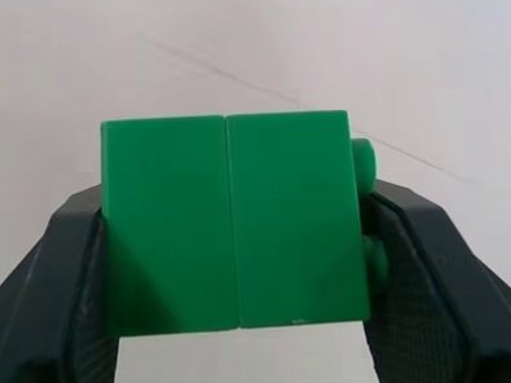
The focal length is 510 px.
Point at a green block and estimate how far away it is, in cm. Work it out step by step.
Position in the image: (167, 203)
Edges: (160, 119), (173, 331)
Size in the image = √((173 − 160)² + (331 − 119)²) = 212 px
Actual size ≈ 3.2 cm
Depth = focal length × actual size / size in the image = 510 × 3.2 / 212 = 7.7 cm
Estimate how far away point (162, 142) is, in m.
0.080
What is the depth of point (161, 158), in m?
0.079
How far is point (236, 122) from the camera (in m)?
0.081
